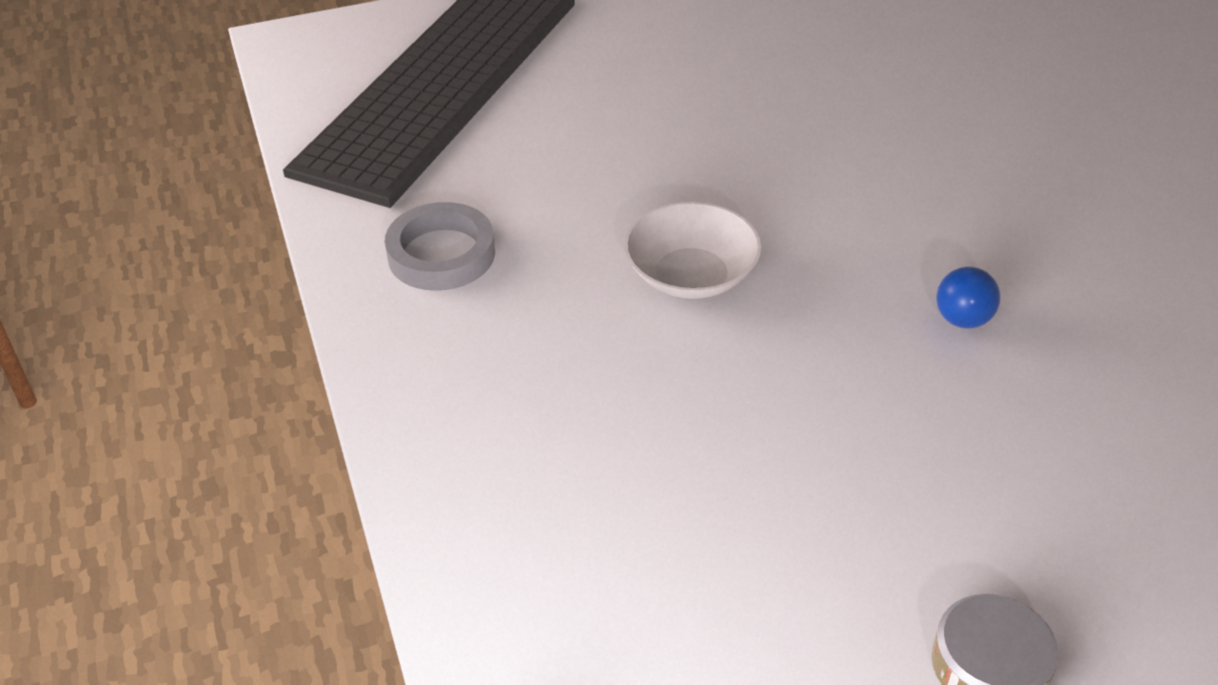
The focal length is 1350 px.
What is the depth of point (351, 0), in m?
3.21
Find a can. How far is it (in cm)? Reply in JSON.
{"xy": [993, 643], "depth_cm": 95.9}
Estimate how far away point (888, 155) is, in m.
1.43
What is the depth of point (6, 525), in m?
2.10
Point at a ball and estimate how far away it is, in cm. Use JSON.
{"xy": [968, 297], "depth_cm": 120.0}
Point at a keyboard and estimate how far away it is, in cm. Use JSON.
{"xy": [424, 98], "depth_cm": 148.8}
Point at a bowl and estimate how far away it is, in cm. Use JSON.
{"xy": [692, 248], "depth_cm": 131.9}
